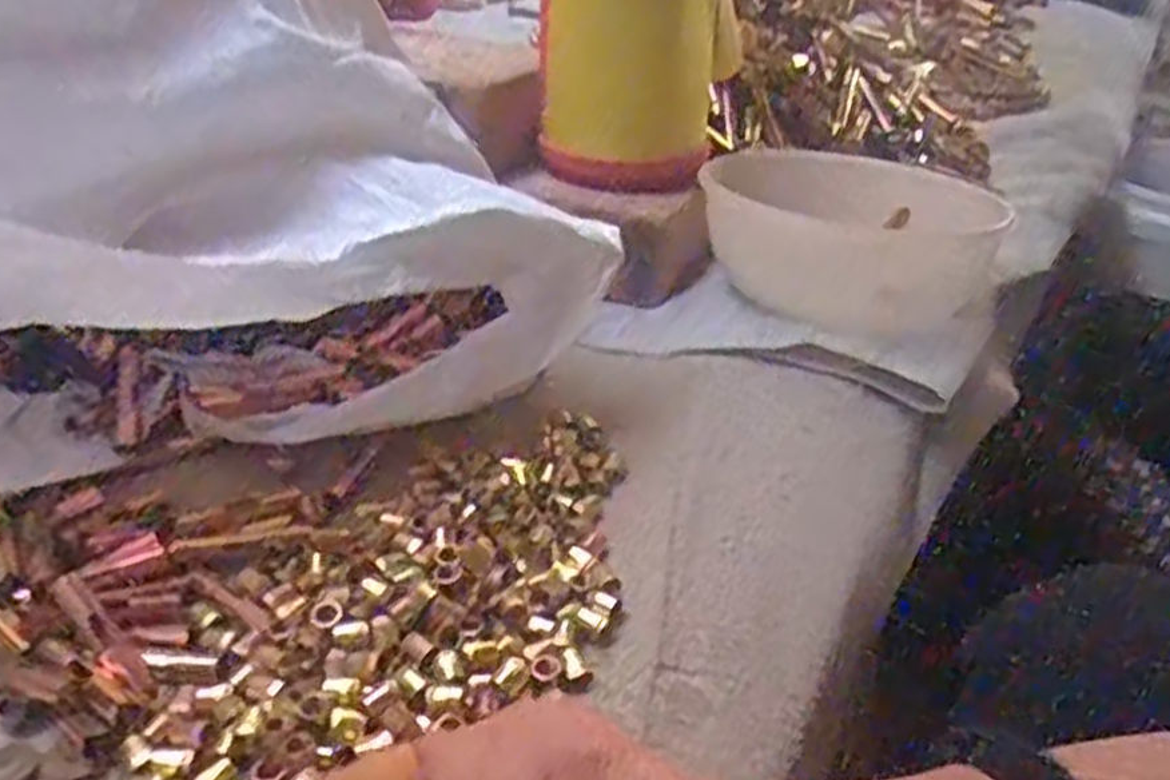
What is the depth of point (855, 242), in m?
0.50
